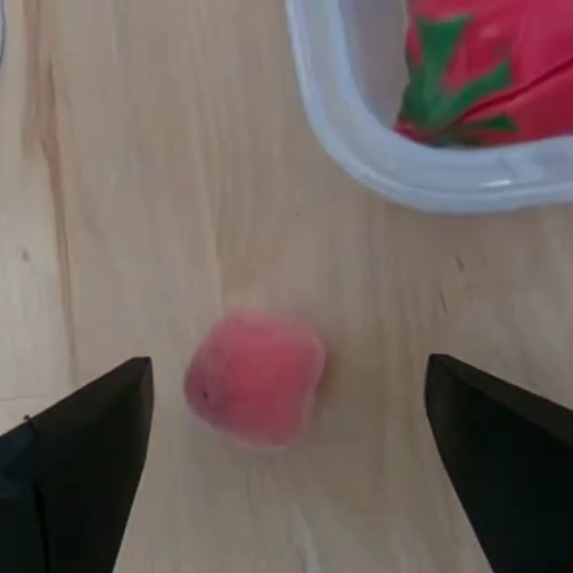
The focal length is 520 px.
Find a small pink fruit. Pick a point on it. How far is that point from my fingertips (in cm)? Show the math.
Where the fingertips would meet: at (285, 377), depth ~ 10.9 cm
Small pink fruit: at (255, 378), depth ~ 10.7 cm
Forward = object depth - fingertip depth = 10.7 - 10.9 = -0.2 cm
Right of the fingertips ~ -0.6 cm
Down from the fingertips ~ 0.0 cm
Distance = sqrt(forward**2 + right**2 + down**2) = sqrt((-0.2)**2 + (-0.6)**2 + 0.0**2) = 0.6 cm
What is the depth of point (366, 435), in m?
0.12
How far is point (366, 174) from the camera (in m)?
0.07
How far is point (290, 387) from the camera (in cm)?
10.9
